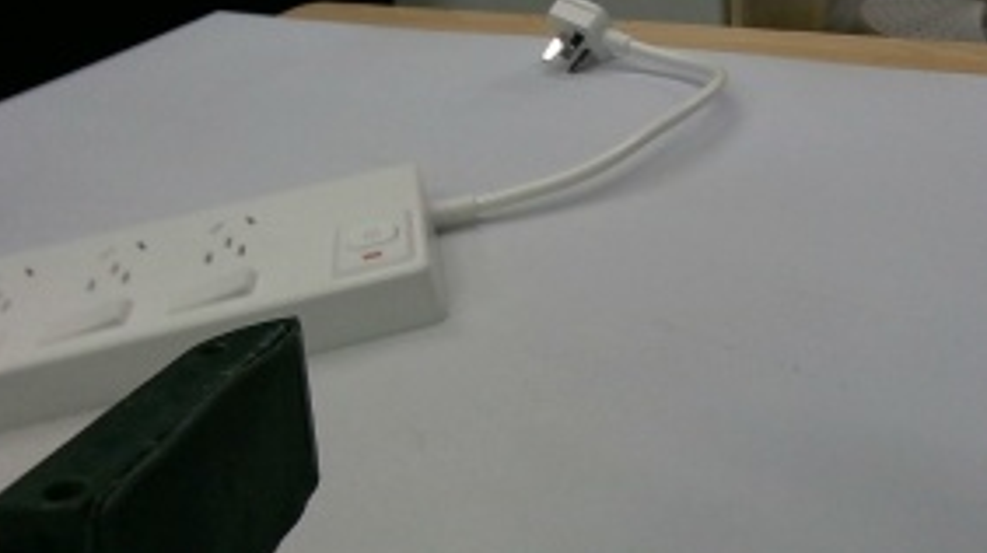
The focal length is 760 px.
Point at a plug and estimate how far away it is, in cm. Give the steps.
Pixel: (589, 40)
Opposite edges: (570, 72), (597, 7)
Size in the image = √((597 − 570)² + (72 − 7)²) = 70 px
Real size ≈ 4.1 cm
Depth = focal length × real size ÷ size in the image = 760 × 4.1 ÷ 70 = 44.5 cm
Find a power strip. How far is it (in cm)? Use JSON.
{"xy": [8, 341], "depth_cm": 26.1}
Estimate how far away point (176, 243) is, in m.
0.301
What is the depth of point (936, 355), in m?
0.231
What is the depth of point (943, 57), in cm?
44.6
